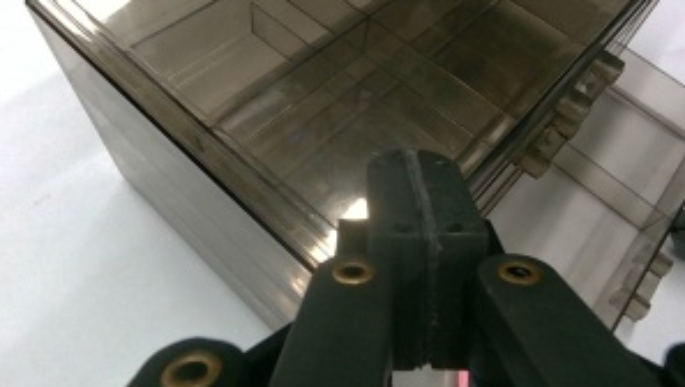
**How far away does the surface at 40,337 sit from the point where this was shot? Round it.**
20 cm

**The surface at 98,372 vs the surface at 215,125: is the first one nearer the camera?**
no

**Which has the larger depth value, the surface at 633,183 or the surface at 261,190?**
the surface at 633,183

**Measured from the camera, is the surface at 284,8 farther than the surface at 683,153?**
no

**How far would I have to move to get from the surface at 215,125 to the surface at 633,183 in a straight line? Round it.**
22 cm

